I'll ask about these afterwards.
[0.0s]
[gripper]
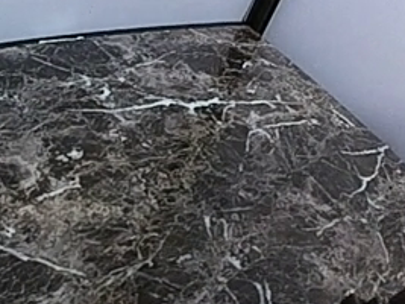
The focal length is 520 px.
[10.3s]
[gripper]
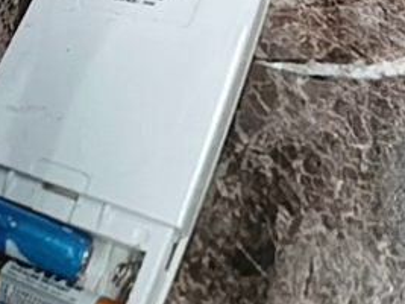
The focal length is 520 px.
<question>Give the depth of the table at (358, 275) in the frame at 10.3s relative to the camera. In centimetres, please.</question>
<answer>11.0cm</answer>
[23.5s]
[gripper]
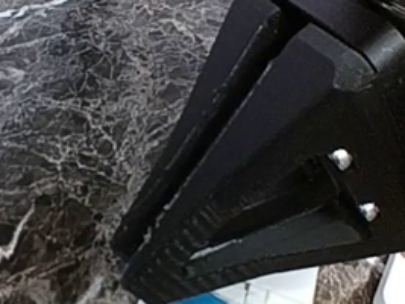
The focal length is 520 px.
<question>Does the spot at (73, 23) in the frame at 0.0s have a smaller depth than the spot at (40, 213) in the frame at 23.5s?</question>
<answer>no</answer>
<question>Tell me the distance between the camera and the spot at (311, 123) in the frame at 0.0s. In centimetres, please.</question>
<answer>66.4cm</answer>
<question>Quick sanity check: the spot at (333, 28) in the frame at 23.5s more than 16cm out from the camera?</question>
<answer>no</answer>
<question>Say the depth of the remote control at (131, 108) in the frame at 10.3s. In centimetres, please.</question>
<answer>10.8cm</answer>
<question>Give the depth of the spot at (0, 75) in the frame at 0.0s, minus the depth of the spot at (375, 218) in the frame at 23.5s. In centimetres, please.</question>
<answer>36.1cm</answer>
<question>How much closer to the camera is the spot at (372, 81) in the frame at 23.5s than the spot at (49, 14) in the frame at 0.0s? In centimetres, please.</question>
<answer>48.6cm</answer>
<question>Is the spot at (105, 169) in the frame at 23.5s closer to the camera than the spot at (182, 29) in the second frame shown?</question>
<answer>no</answer>
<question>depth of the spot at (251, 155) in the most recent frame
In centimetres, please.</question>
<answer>10.7cm</answer>
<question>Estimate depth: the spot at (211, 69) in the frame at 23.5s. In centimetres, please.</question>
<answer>13.0cm</answer>
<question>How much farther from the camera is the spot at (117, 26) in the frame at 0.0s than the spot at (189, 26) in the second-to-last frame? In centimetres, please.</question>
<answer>56.6cm</answer>
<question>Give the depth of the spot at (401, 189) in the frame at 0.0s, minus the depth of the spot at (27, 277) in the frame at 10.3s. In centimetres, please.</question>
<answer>54.3cm</answer>
